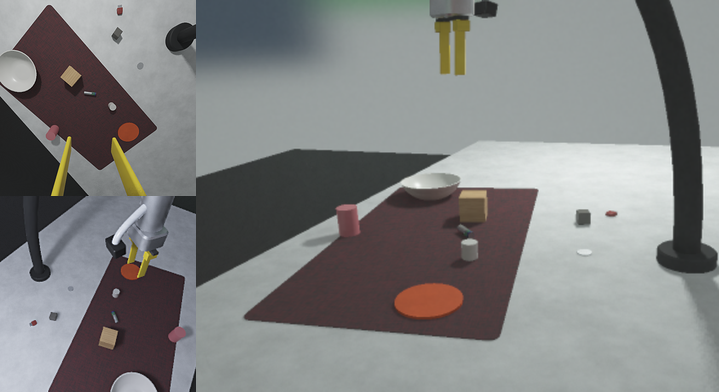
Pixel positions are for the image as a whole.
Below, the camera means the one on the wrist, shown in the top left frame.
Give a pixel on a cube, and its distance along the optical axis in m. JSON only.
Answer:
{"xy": [70, 76], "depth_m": 0.328}

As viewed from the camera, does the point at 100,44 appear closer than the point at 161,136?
Yes

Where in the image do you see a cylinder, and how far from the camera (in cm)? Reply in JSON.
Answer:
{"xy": [112, 106], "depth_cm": 40.1}

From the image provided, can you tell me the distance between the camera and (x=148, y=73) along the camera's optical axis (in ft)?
1.378

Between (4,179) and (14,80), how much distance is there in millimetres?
2307

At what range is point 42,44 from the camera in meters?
0.337

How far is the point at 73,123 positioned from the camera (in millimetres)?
430

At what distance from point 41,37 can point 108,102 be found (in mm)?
370

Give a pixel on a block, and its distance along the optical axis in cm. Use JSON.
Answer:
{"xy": [116, 33], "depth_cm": 34.5}

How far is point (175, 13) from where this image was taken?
0.381 metres

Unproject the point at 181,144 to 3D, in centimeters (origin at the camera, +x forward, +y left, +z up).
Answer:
(52.8, -40.4, -23.2)

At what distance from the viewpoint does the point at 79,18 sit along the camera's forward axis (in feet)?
1.107

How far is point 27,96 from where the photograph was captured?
373 millimetres

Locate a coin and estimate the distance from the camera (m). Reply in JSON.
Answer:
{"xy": [140, 65], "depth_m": 0.406}

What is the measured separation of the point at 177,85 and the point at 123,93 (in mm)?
229

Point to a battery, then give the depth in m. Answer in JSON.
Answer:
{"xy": [90, 93], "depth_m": 0.392}

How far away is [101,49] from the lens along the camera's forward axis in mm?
373

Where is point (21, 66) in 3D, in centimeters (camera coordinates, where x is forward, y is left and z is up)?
(34.0, 31.1, 12.5)

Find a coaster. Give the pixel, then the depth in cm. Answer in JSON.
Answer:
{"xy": [128, 132], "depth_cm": 46.9}

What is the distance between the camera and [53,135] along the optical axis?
37.1 centimetres

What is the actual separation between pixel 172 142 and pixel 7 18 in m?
0.891

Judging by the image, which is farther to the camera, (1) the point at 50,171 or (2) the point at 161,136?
(1) the point at 50,171
